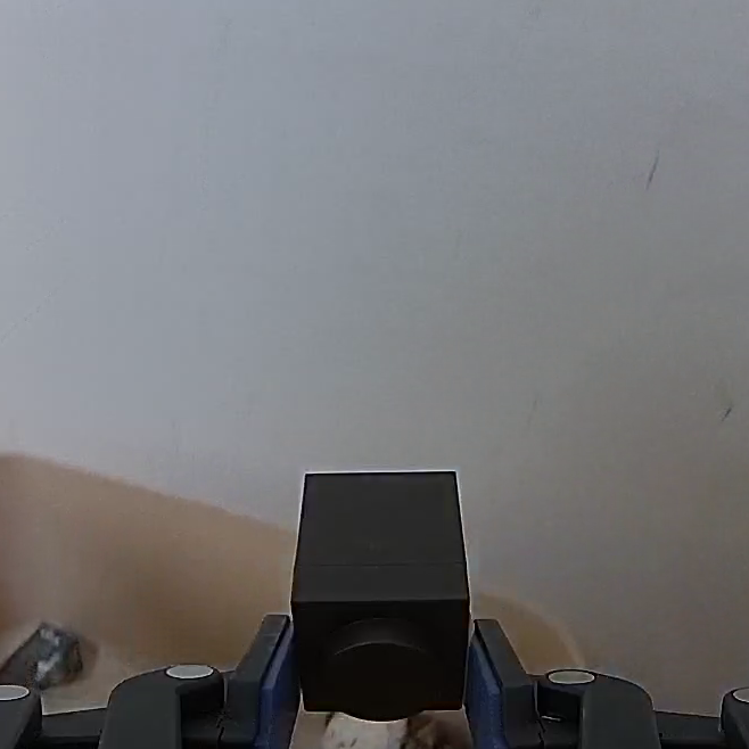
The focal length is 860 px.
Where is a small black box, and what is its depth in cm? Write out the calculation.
Location: (379, 551)
Edge pixels: (291, 595), (468, 595)
Span in the image = 468 - 291 = 177 px
True span: about 2.5 cm
Depth = focal length * true span / span in the image = 860 * 2.5 / 177 = 12.1 cm
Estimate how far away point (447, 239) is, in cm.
31.6
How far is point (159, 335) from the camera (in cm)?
36.5
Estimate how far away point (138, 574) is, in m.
0.380
